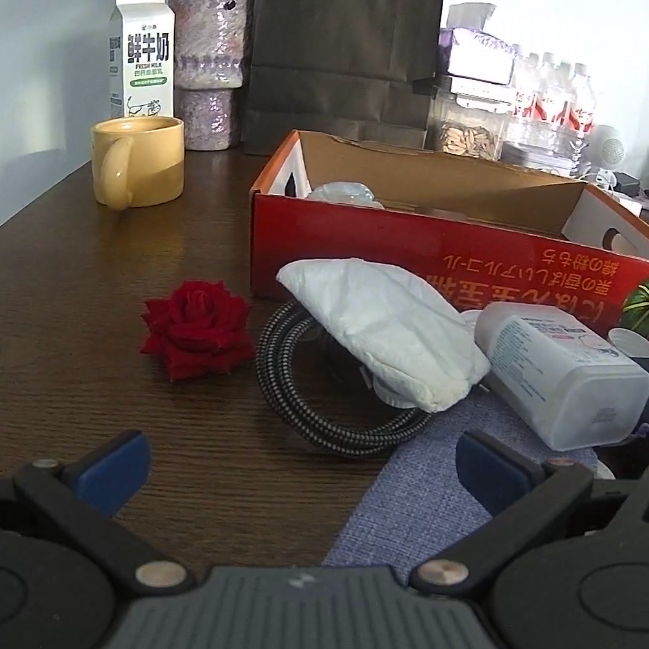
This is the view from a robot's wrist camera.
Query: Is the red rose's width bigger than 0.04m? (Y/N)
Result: Y
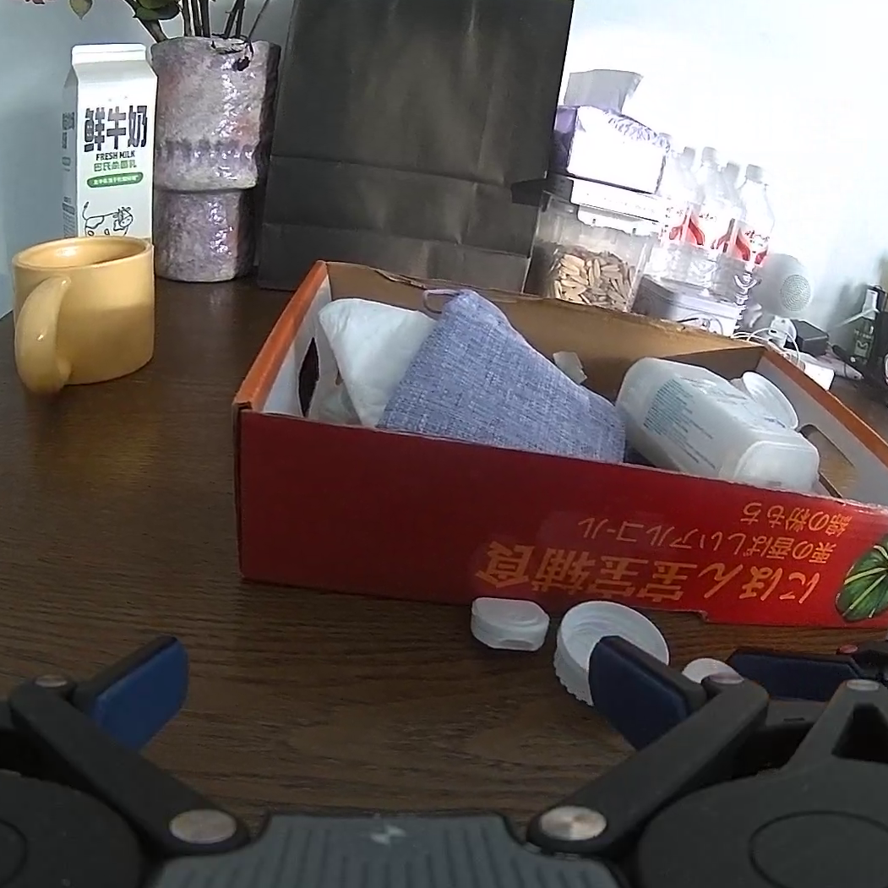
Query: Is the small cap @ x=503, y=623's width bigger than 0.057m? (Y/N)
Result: N
